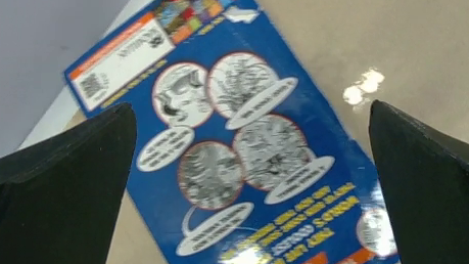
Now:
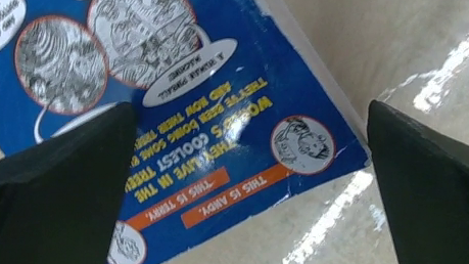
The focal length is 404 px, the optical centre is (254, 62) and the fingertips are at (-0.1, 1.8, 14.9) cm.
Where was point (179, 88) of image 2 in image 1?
[292, 190]
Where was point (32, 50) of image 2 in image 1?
[192, 163]
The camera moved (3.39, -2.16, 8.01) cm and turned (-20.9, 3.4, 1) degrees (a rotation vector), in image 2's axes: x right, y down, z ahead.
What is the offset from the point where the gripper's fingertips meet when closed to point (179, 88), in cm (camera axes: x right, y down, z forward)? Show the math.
Same point in image 1: (292, 190)
Lens distortion: small
Corrected for the turn = (292, 190) rotated by (20.9, -3.4, -1) degrees = (267, 38)
Parallax in x = 267 − 179 = 88 px
Pixels from centre = 267 − 254 = 13 px
Depth = (focal length × move right − pixels from centre × move ahead) ÷ parallax = (404 × 3.39 − 13 × 8.01) ÷ 88 = (1369.56 − 104.13) ÷ 88 = 1265.43 ÷ 88 = 14.4 cm
Right of the camera = (x − centre x) × depth ÷ focal length = (179 − 254) × 14.4 ÷ 404 = -2.7 cm
Down from the camera = (y − centre y) × depth ÷ focal length = (88 − 62) × 14.4 ÷ 404 = 0.9 cm
From the fingertips = (right, down, depth) − fingertips = (-2.7, 0.9, 14.4) − (-0.1, 1.8, 14.9) = (-2.6, -0.9, -0.5) cm
Between the fingers? maybe
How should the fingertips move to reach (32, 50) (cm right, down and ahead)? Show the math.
Same point in image 1: (192, 163)
Lens distortion: small
Corrected for the turn = (192, 163) rotated by (20.9, -3.4, -1) degrees = (169, 15)
Parallax in x = 169 − 32 = 137 px
Pixels from centre = 169 − 254 = -85 px
Depth = (focal length × move right − pixels from centre × move ahead) ÷ parallax = (404 × 3.39 − (-85) × 8.01) ÷ 137 = (1369.56 − (-680.85)) ÷ 137 = 2050.41 ÷ 137 = 15.0 cm
Right of the camera ≈ -8.4 cm
Down from the camera ≈ -0.5 cm
From the fingertips = (right, down, depth) − fingertips = (-8.4, -0.5, 15.0) − (-0.1, 1.8, 14.9) = (-8.3, -2.3, 0.1) cm
Between the fingers? no
